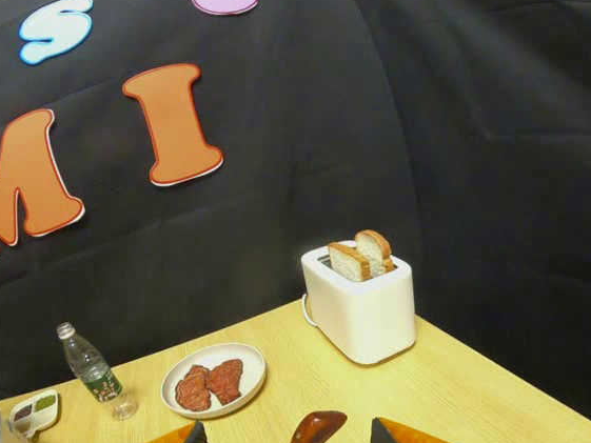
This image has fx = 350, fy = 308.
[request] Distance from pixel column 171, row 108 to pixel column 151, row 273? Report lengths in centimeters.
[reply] About 41 centimeters apart.
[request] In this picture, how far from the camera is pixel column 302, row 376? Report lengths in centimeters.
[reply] Approximately 49 centimeters.
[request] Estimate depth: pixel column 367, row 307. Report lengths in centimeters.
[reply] Pixel column 367, row 307 sits about 44 centimeters away.
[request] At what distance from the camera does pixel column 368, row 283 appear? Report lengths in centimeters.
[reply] Approximately 44 centimeters.
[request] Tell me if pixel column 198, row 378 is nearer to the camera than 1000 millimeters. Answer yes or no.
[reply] yes
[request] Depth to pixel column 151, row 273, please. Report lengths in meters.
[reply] The depth is 0.69 meters.
